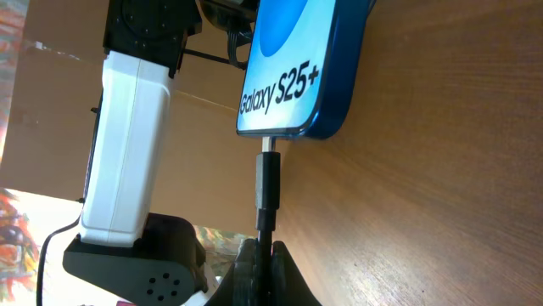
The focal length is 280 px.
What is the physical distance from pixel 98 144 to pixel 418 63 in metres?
0.486

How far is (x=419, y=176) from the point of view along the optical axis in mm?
404

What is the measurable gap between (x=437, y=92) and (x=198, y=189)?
690 mm

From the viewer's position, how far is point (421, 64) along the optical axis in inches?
18.09

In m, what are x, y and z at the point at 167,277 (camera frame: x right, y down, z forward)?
(-0.101, 0.124, 0.272)

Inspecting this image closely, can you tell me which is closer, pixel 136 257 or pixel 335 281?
pixel 136 257

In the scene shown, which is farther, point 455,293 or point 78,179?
point 78,179

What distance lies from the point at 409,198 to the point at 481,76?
0.189 metres

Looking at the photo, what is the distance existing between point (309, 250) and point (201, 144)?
441 mm

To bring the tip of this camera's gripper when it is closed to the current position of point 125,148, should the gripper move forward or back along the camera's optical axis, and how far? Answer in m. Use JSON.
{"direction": "forward", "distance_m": 0.146}

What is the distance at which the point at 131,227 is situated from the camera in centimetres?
26.1

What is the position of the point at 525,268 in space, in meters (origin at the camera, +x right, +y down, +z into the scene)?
(0.247, 0.111, 0.264)

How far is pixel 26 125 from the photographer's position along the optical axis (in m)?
0.717

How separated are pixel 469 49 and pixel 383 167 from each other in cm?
21.2

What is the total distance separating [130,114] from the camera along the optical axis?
0.234m

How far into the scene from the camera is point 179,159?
0.833m

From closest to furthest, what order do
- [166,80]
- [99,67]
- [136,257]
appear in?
[166,80] < [136,257] < [99,67]

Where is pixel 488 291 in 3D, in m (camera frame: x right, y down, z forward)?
(0.230, 0.146, 0.287)

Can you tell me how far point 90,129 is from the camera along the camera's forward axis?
2.475 ft

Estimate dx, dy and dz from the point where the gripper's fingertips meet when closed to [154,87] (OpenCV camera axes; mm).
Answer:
(-96, -90, 138)

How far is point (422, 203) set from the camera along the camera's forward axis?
1.266ft

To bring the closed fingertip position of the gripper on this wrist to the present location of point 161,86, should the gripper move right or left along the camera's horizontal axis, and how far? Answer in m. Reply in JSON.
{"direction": "left", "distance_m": 0.091}

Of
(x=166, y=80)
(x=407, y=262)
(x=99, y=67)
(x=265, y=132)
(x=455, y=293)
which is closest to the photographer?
(x=265, y=132)

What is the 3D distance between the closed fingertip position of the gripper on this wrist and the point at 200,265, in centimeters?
26.3

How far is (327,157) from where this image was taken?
661mm

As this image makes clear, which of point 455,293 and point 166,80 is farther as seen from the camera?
point 455,293

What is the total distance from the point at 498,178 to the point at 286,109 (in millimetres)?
344
